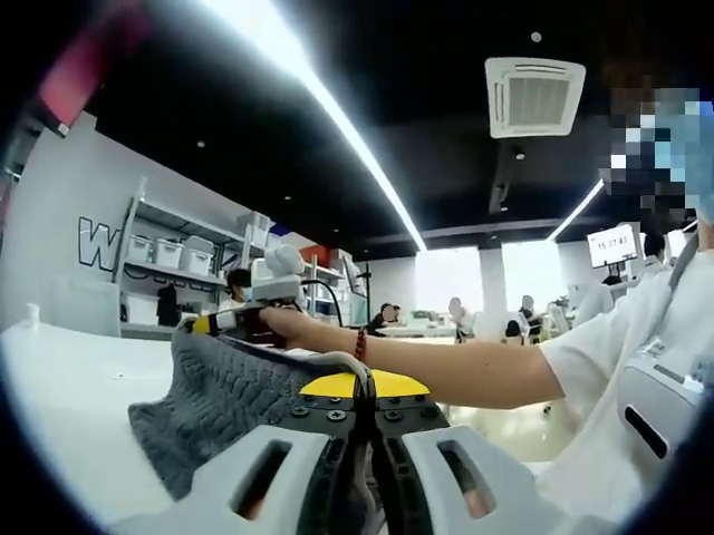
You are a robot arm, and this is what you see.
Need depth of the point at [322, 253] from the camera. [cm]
496.9

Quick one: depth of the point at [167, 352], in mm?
610

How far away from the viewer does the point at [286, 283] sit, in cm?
29.1

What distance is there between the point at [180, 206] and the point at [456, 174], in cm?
372.2

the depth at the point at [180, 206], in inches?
88.9

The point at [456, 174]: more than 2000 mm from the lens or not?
yes

